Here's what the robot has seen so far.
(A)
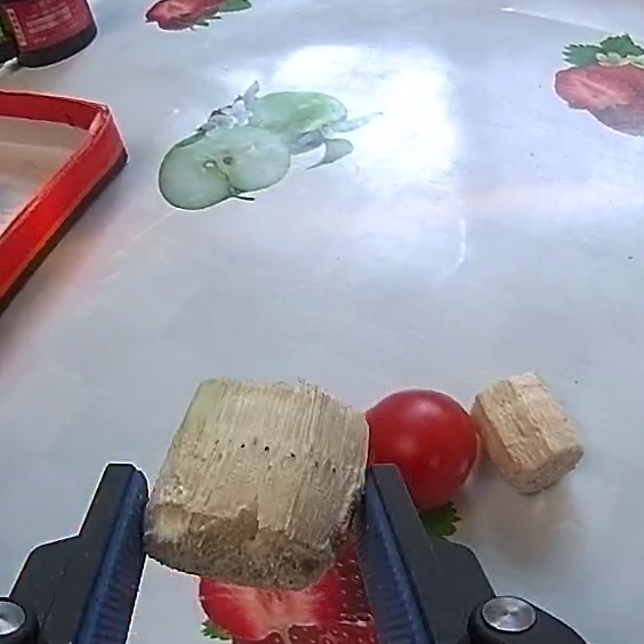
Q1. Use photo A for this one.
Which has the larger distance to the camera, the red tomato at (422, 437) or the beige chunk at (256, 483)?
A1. the red tomato

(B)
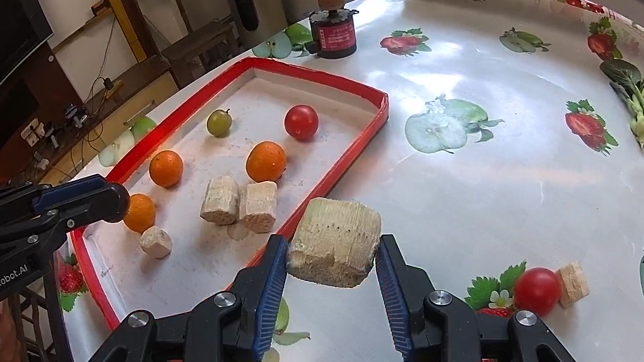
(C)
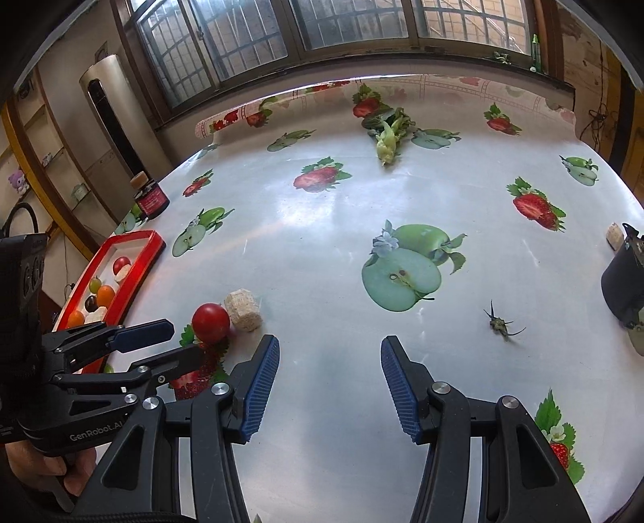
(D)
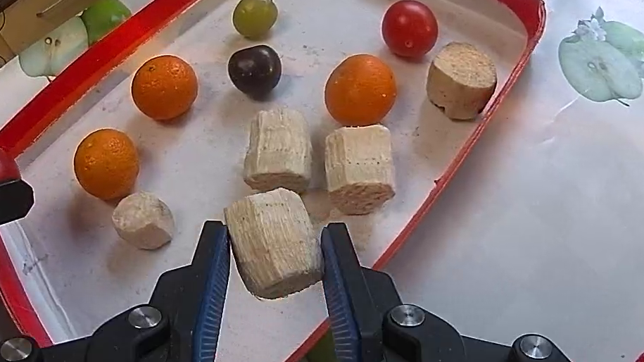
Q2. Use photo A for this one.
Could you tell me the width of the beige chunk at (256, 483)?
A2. 0.032 m

